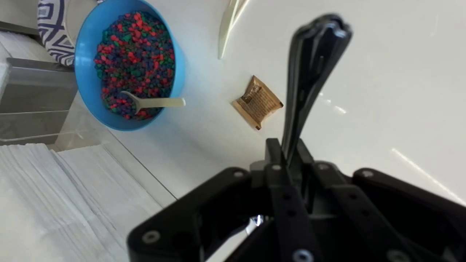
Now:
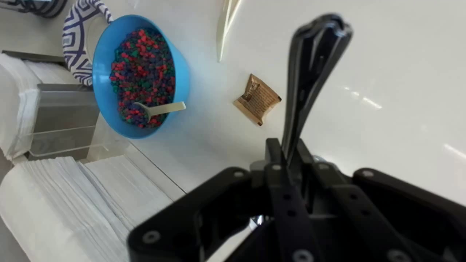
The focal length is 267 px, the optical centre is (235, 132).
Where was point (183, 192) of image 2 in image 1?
[166, 189]
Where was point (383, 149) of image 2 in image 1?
[377, 164]
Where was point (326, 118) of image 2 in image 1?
[325, 129]
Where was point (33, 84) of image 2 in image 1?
[2, 57]
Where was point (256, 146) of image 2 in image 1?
[252, 149]
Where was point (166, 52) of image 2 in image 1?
[164, 42]
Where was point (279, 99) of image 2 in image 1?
[281, 105]
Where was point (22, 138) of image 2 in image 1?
out of view
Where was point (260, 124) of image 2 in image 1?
[258, 128]
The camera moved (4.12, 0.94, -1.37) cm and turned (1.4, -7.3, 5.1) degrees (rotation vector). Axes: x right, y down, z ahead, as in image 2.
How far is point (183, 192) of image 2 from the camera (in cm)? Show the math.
Same point in image 1: (166, 189)
Lens distortion: small
Corrected for the turn = (166, 189) rotated by (-1.4, 7.3, -5.1) degrees = (206, 199)
Shift in x = 206 − 183 = 23 px
Pixels from centre = 206 − 235 = -29 px
Depth = (focal length × move right − pixels from centre × move ahead) ÷ shift = (267 × 4.12 − (-29) × (-1.37)) ÷ 23 = (1100.04 − 39.73) ÷ 23 = 1060.31 ÷ 23 = 46.1 cm
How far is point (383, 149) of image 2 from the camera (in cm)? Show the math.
Same point in image 1: (377, 164)
Lens distortion: small
Corrected for the turn = (377, 164) rotated by (-1.4, 7.3, -5.1) degrees = (427, 158)
Shift in x = 427 − 383 = 44 px
Pixels from centre = 427 − 235 = 192 px
Depth = (focal length × move right − pixels from centre × move ahead) ÷ shift = (267 × 4.12 − 192 × (-1.37)) ÷ 44 = (1100.04 − (-263.04)) ÷ 44 = 1363.08 ÷ 44 = 31.0 cm
